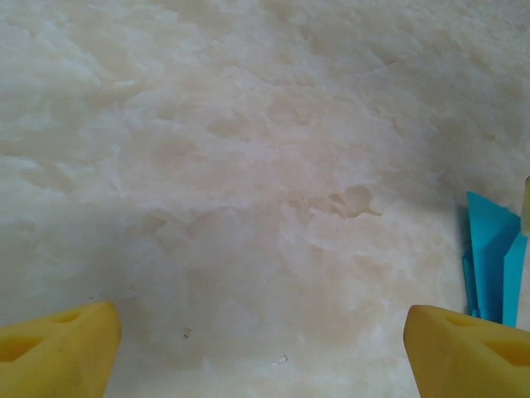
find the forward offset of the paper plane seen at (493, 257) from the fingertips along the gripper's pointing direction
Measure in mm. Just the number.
145

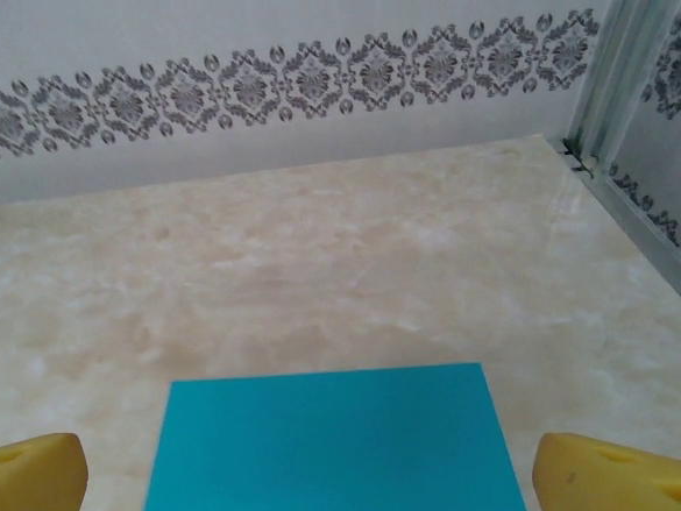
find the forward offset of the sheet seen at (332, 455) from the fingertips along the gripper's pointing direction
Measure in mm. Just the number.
117

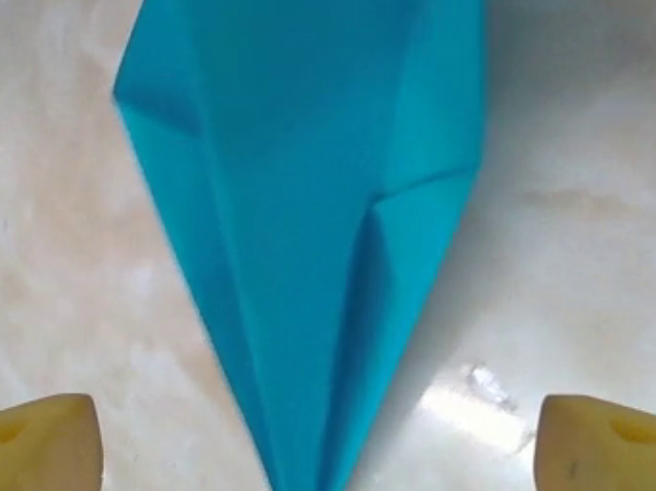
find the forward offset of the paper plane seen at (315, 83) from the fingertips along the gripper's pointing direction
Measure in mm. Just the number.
75

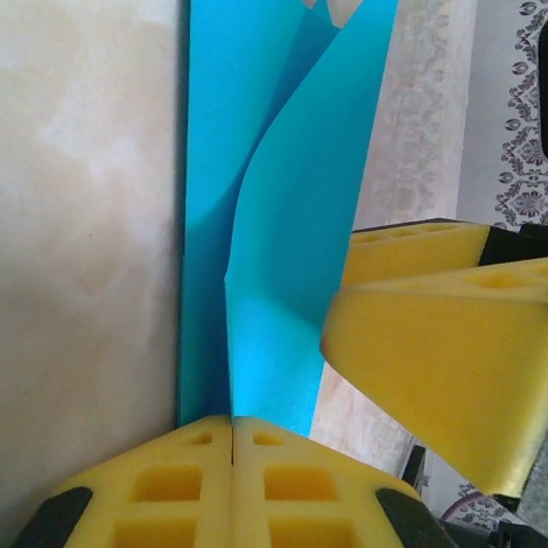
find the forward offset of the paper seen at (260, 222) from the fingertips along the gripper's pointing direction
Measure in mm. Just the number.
22

